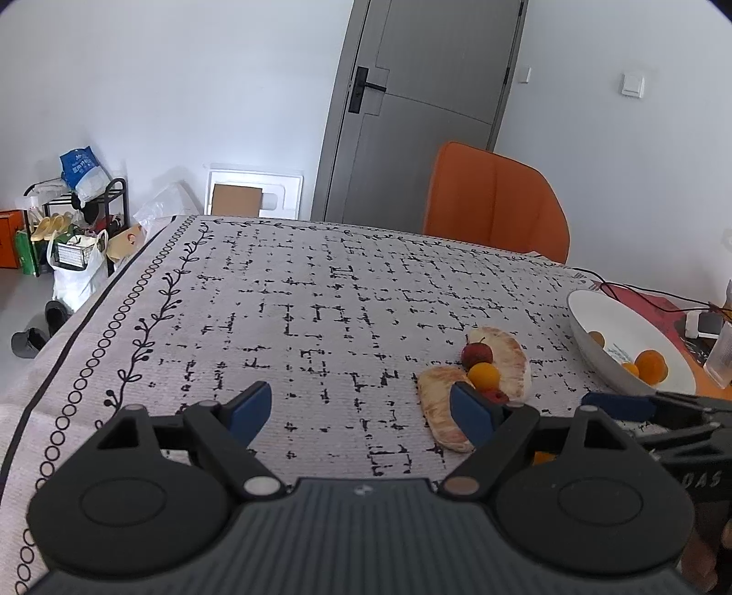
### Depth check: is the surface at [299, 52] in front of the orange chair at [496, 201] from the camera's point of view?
No.

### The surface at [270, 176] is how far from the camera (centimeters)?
The depth is 152.7 cm.

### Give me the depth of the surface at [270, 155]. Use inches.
Maybe 58.9 in.

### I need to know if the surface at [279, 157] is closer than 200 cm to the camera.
Yes.

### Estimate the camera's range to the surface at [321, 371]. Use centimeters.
The depth is 22.7 cm.

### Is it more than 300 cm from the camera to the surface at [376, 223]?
No.

